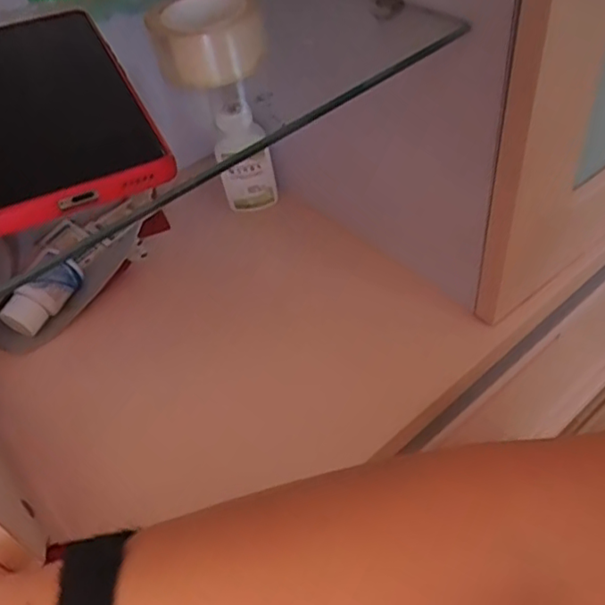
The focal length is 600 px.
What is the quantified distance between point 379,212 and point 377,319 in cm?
10.9

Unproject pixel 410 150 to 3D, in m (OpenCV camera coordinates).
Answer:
(0.084, -0.118, 0.468)

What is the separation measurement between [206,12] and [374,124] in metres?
0.20

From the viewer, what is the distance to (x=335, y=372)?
21.20 inches

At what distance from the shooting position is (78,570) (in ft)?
0.73

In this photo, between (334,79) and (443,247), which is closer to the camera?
(334,79)

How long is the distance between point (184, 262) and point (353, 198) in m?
0.17

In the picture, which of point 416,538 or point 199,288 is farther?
point 199,288

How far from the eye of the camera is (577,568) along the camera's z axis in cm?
16.5

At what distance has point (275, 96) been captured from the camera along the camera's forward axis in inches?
19.54

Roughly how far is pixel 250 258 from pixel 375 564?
15.52 inches

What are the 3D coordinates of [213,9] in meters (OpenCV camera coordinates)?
(-0.043, -0.143, 0.294)

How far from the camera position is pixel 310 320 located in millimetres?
533

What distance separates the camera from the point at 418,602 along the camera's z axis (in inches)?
7.00

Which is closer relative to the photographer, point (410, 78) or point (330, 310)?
point (410, 78)

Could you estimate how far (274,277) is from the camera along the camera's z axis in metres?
0.54

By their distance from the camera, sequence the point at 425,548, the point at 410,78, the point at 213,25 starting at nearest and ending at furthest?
the point at 425,548 → the point at 213,25 → the point at 410,78

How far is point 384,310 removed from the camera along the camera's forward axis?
47.7 centimetres

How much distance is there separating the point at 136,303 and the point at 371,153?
243 millimetres

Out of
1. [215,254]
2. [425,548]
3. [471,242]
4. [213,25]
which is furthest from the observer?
[215,254]

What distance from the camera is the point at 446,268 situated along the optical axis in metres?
0.53

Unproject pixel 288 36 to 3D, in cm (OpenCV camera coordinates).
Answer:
(-1.0, -20.1, 45.6)
